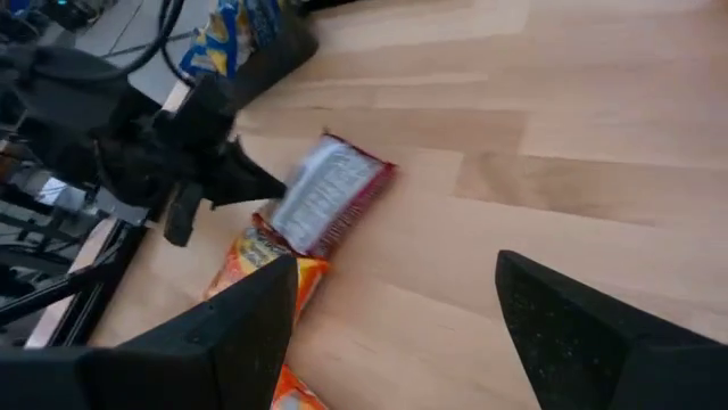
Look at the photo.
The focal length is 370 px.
Q: Current distance from fingertips to the red ramen packet located at (342, 177)? [inches]
A: 11.4 inches.
